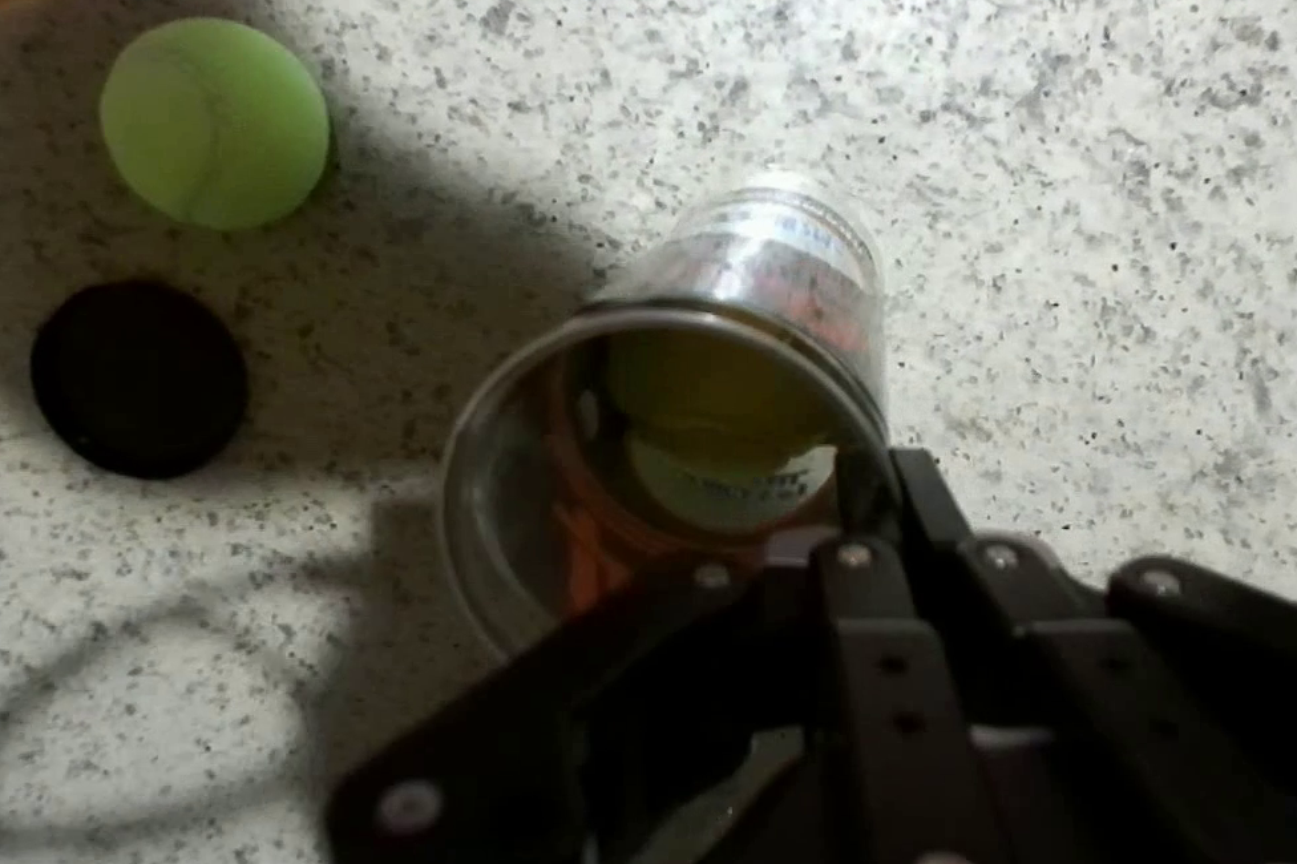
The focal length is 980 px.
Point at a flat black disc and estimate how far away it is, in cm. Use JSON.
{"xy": [138, 379], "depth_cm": 37.1}
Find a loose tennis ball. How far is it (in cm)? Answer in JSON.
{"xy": [217, 124], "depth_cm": 29.6}
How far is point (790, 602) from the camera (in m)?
0.126
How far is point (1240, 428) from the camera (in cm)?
39.8
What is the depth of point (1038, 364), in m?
0.388
